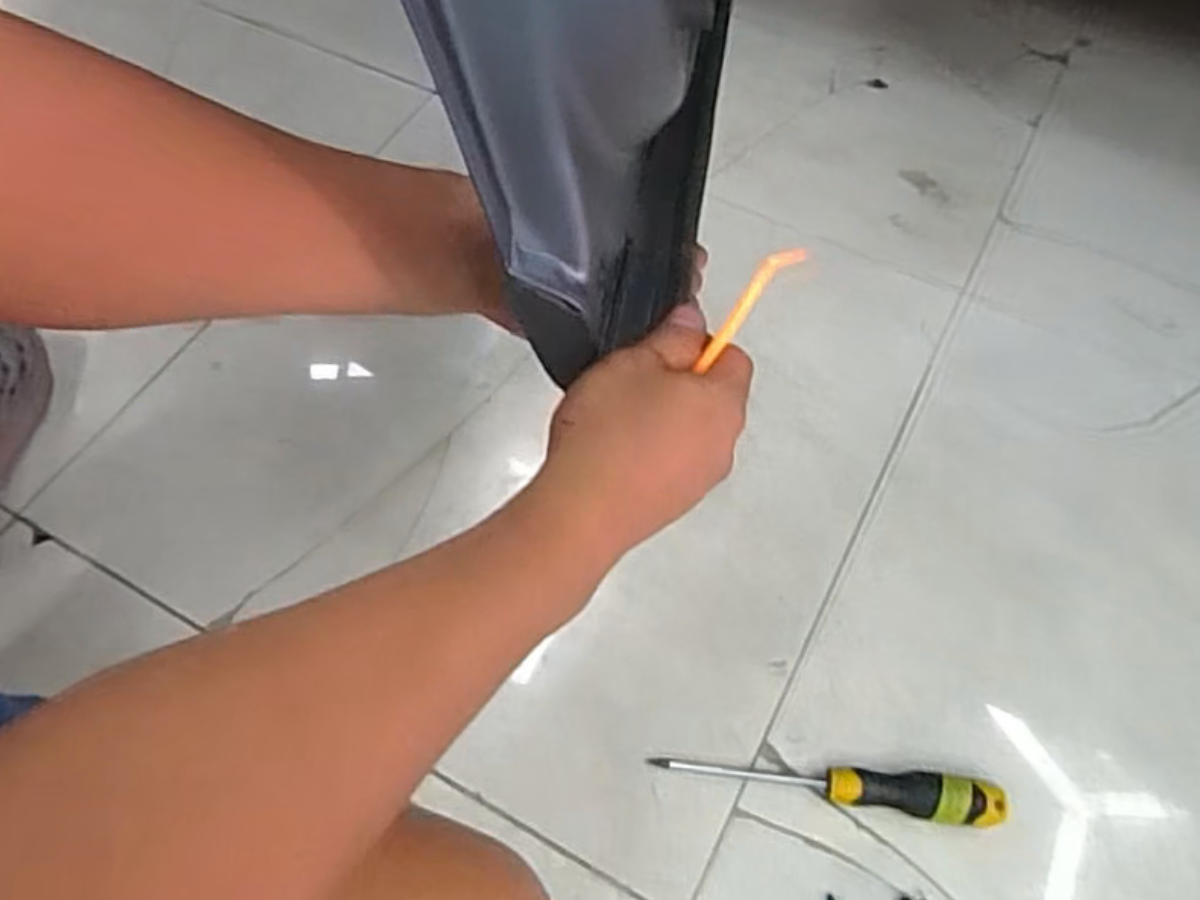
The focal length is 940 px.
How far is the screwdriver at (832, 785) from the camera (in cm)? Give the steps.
Edges: (656, 757), (1005, 819)
True size across the view ≈ 23.7 cm
Apparent size = √((1005 - 656)² + (819 - 757)²) = 354 px
Distance from the camera = focal length × true size / apparent size = 940 × 23.7 / 354 = 62.9 cm
